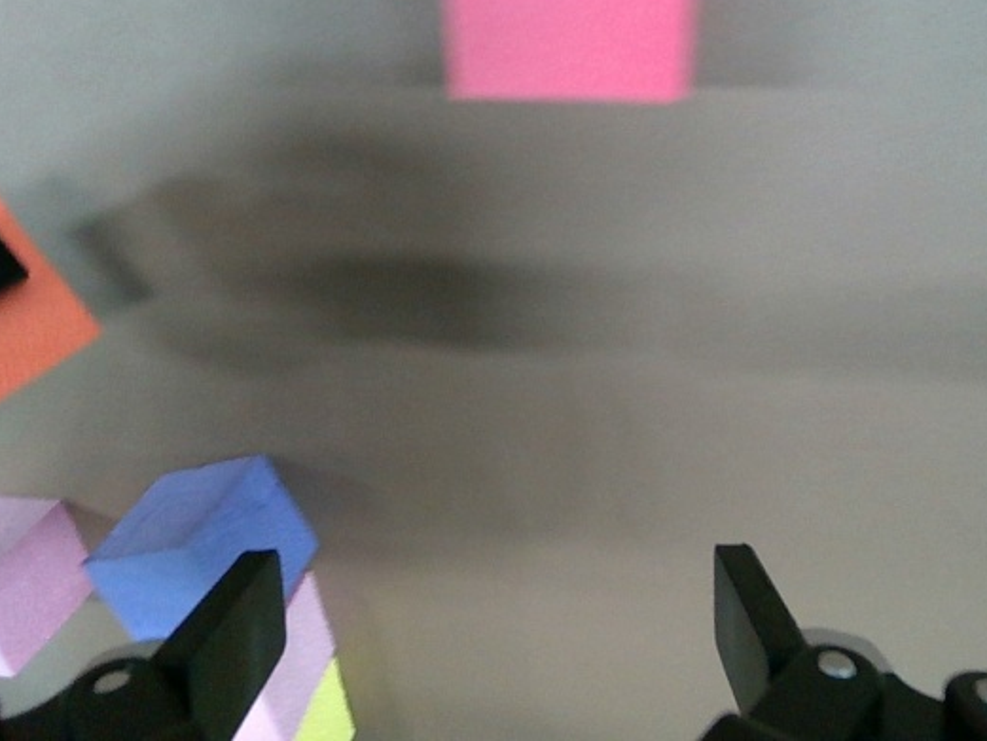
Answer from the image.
1. Right or left: which way to slide the gripper toward the purple block at column 277, row 711?
left
2. Alignment to the orange block at column 35, row 325, two components please: lateral and vertical. Measure in millimeters.
left 164 / up 38
3. image from the wrist: is it up or down to get on the purple block at column 277, row 711
down
4. Is the light blue block at column 207, row 514 rightward of where the gripper currently is?
no
5. Robot, how far forward along the tool axis is the orange block at column 35, row 325 from your fingertips? Measure in millimeters. Leave out the unit.
90
